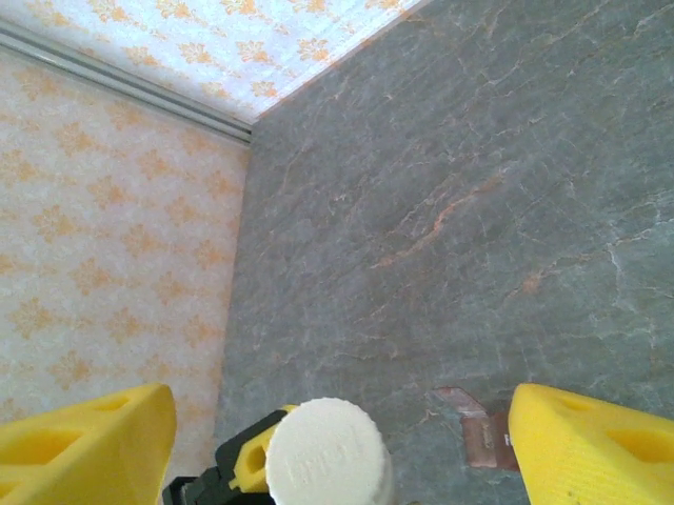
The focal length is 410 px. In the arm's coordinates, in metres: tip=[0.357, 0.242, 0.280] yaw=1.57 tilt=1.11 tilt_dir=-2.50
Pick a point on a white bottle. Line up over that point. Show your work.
White bottle: pixel (329, 458)
Where the gripper would land: (672, 398)
Offset right in the image ≈ -0.044 m
Offset up in the image ≈ -0.018 m
Image right, in the arm's axes = (cos(yaw), sin(yaw)) = (cos(1.57), sin(1.57)) = (0.001, 1.000)
Image up, in the arm's axes = (-sin(yaw), cos(yaw)) = (-1.000, 0.001)
Move = offset right × image right + offset up × image up = -0.044 × (0.001, 1.000) + (-0.018) × (-1.000, 0.001) = (0.018, -0.044) m
Target = tip + move = (0.357, 0.242) + (0.018, -0.044) = (0.375, 0.198) m
Length of the move = √(0.018² + (-0.044)²) = 0.048 m
Lined up before moving (within 0.02 m)? 0.048 ≥ 0.02, so no
